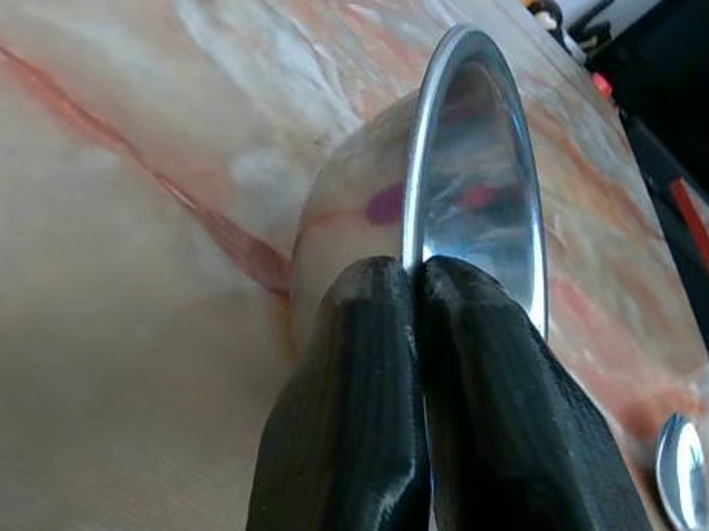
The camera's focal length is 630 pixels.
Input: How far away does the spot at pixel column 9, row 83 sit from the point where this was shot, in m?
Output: roughly 0.163 metres
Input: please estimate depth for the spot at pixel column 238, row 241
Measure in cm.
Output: roughly 18.5 centimetres
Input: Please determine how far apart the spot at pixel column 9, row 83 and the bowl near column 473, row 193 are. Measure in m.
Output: roughly 0.139 metres
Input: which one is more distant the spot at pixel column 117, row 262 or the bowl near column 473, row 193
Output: the bowl near column 473, row 193
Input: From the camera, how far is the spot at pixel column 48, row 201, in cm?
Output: roughly 15.0 centimetres
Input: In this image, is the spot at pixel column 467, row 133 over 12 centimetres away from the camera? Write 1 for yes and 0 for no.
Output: 1
